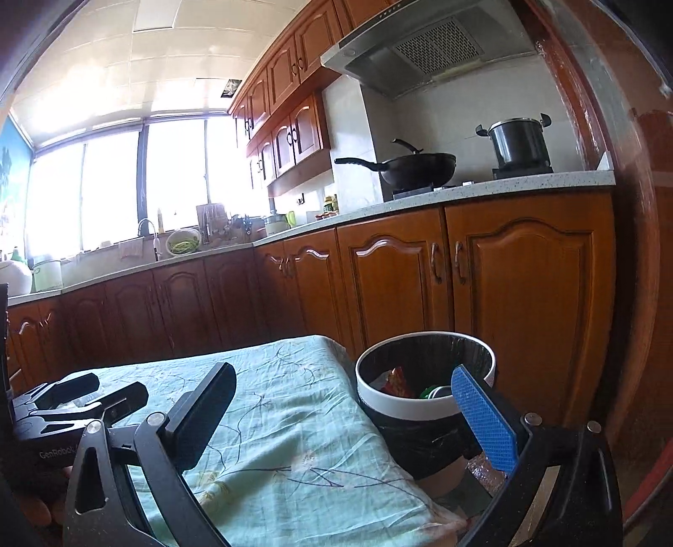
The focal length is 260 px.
What is the distance between the point at (178, 98) and the point at (215, 392), measured point to point in cm? Digits only. 277.0
Which has the lower depth value, the point at (530, 195) or the point at (380, 473)? point at (380, 473)
So how far away from us is the point at (178, 98) in this picture in cm? Digits only. 156.0
Need to know if the point at (359, 470) is further from the camera than the point at (472, 282). Yes or no? No.
Could you estimate how far the point at (305, 379) is from the camera in cm? Digits only. 39.6
What's the range from the camera to the point at (215, 392) in cm? Digits only. 8.7
